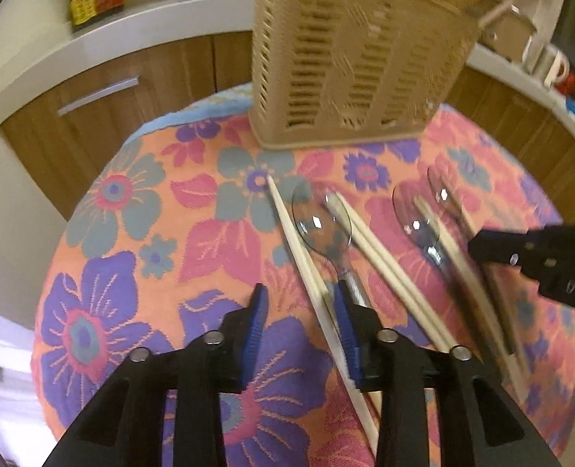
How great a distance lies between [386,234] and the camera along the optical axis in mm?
162

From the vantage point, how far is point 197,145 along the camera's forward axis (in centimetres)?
19.0

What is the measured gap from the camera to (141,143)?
18.7cm

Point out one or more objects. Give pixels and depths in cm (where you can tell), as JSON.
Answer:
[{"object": "white mug", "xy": [547, 64]}, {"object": "white countertop", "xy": [147, 27]}, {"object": "beige slotted utensil holder", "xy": [354, 60], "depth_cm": 13.3}, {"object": "floral cloth", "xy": [111, 284], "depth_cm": 12.7}]

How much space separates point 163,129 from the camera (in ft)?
0.648

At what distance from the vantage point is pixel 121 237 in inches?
5.63

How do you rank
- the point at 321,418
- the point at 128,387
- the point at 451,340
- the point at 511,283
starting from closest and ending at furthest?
the point at 128,387, the point at 321,418, the point at 451,340, the point at 511,283

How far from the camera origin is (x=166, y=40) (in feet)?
0.678

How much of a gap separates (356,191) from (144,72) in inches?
12.23

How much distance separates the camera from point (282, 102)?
157 millimetres

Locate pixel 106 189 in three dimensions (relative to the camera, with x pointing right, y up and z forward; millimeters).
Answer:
(-146, 34, 160)

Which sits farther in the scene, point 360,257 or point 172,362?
point 360,257

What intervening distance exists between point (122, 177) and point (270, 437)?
0.675 ft

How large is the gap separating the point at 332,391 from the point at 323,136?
18.3 cm

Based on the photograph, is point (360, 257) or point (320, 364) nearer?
point (320, 364)

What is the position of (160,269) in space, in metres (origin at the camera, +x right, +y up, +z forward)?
(-0.077, -0.022, 0.136)

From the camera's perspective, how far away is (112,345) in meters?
0.109

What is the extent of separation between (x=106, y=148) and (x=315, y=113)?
356mm
